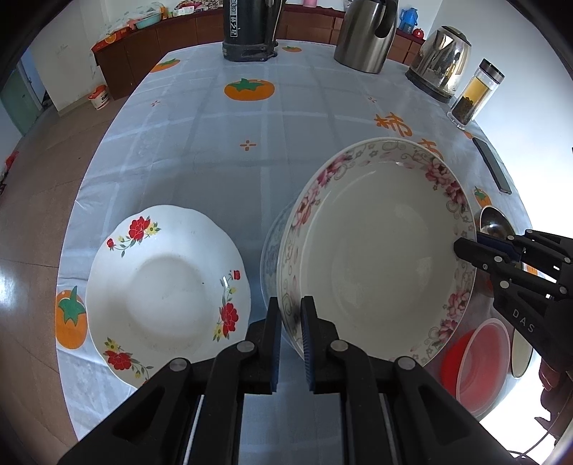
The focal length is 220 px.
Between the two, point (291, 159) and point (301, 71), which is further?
point (301, 71)

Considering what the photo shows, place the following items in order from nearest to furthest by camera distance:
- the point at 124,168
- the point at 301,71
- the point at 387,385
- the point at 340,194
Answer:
1. the point at 387,385
2. the point at 340,194
3. the point at 124,168
4. the point at 301,71

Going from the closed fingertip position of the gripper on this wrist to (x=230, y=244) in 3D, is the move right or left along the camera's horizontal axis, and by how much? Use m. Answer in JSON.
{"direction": "left", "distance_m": 0.049}

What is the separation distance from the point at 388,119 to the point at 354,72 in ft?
0.661

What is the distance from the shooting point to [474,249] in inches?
5.11

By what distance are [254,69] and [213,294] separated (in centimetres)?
44.7

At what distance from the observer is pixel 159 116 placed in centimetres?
27.9

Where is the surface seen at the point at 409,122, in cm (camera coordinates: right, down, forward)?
(23.2, -24.0, 32.9)

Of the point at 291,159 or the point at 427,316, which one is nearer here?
the point at 427,316

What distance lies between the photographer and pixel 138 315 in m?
0.176

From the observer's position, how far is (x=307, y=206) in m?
0.119

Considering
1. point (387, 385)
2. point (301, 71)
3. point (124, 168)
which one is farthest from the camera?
point (301, 71)

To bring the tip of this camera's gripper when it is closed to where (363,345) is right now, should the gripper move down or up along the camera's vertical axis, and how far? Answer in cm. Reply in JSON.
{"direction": "down", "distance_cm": 3.7}

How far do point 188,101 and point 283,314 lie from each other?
15.13 inches

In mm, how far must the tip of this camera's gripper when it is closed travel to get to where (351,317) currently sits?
51

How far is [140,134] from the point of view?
0.861 feet

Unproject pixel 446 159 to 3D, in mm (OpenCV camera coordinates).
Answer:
(288, -160, 305)

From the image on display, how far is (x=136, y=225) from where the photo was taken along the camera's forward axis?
18.4cm

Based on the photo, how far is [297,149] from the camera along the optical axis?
0.266 meters

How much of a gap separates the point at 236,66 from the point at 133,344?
528 millimetres

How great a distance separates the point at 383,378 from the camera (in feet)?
0.204

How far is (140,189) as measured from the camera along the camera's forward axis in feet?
0.746

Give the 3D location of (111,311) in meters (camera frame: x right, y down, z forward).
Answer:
(-0.180, 0.066, 0.163)

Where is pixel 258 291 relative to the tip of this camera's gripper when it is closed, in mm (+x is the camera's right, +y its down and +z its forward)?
(-28, 7, 70)

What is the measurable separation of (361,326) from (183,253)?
17.3cm

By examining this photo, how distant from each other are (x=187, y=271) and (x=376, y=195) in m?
0.179

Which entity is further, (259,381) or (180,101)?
(180,101)
